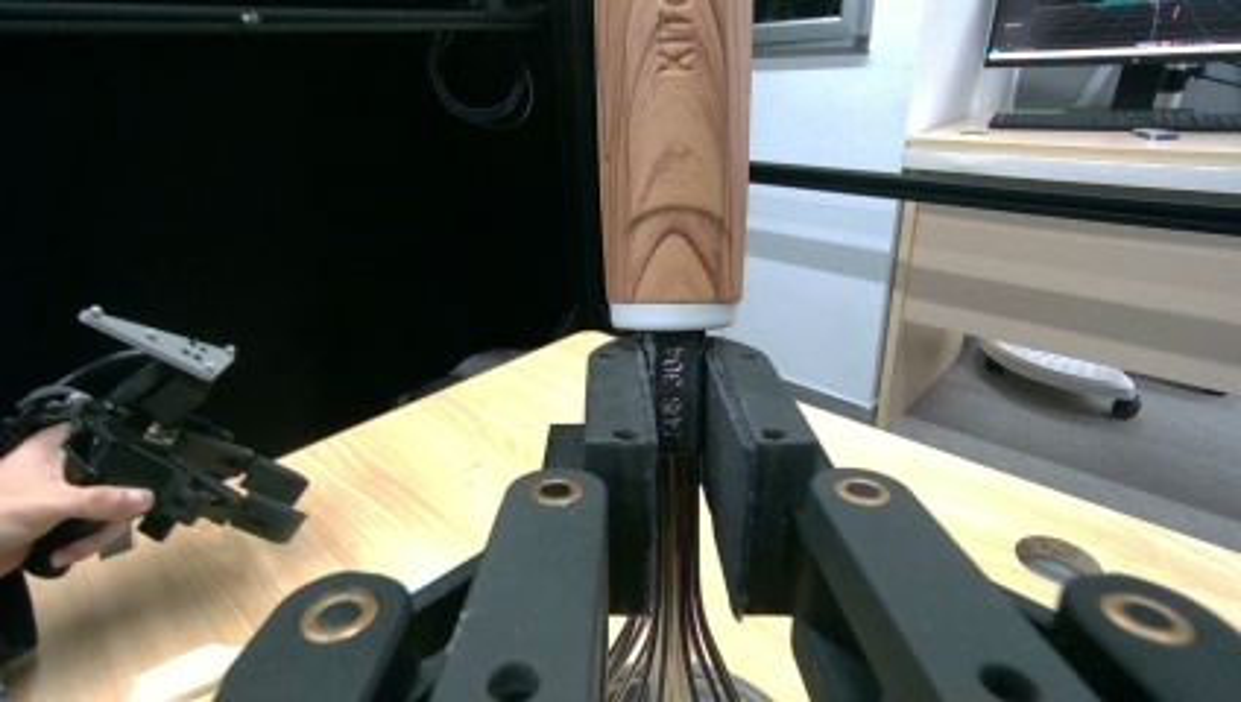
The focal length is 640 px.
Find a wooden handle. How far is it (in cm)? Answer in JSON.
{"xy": [674, 51], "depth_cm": 9.6}
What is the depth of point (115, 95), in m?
1.078
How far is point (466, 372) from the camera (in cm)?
182.6
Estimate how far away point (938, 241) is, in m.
1.382
